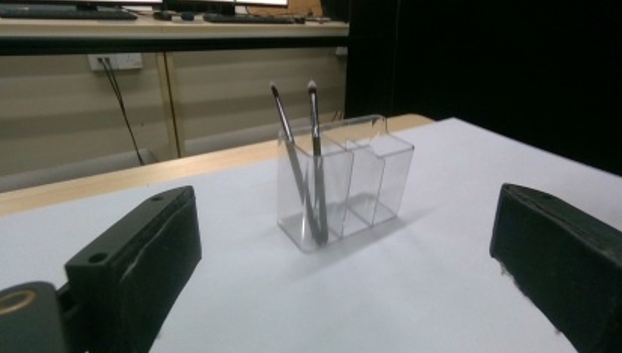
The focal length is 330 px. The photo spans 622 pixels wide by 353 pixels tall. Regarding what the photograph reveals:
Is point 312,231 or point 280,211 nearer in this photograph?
point 312,231

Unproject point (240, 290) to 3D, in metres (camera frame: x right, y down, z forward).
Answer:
(-0.057, 0.092, 0.264)

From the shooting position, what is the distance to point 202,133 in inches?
61.46

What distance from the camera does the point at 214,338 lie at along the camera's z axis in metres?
0.227

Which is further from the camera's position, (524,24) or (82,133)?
(82,133)

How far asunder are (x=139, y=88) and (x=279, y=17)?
84.4cm

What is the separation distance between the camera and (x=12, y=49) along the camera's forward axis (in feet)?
2.594

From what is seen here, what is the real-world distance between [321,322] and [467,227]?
0.210 meters

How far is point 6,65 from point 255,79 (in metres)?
0.901

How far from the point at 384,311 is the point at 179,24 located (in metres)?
1.399

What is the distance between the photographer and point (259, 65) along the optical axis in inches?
62.56

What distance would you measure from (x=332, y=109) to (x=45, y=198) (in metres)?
1.730

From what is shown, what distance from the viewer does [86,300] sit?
58 mm

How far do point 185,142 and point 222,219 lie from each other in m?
1.304

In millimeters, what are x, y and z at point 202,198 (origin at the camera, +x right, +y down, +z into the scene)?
(-124, 25, 375)

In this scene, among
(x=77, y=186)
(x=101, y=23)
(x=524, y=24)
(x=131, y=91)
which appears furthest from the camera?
(x=131, y=91)

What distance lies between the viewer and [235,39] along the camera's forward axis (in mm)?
1059

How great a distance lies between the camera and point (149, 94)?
4.379 ft

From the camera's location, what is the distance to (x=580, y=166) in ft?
1.675

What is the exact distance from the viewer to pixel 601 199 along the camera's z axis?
427mm

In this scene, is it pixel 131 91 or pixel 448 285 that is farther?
pixel 131 91

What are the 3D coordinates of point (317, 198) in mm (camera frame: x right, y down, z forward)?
(5, 19, 280)

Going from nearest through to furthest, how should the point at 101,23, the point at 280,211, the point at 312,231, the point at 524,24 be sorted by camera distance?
the point at 312,231
the point at 280,211
the point at 524,24
the point at 101,23
